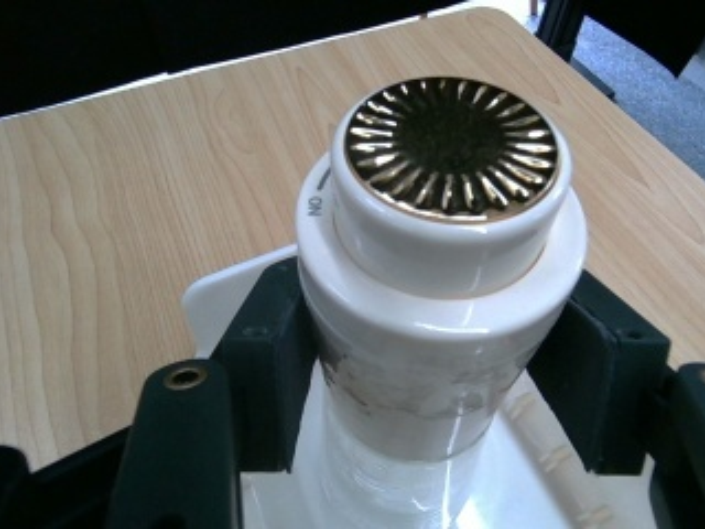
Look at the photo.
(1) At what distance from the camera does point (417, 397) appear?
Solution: 0.076 m
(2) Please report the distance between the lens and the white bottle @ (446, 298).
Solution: 0.065 m
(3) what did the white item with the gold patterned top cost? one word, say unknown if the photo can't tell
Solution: Unknown
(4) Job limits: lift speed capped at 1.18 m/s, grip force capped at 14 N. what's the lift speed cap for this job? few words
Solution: 1.18 m/s
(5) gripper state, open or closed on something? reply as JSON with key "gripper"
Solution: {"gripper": "closed"}
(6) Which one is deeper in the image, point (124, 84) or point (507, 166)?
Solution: point (124, 84)
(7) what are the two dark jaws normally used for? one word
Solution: Gripping
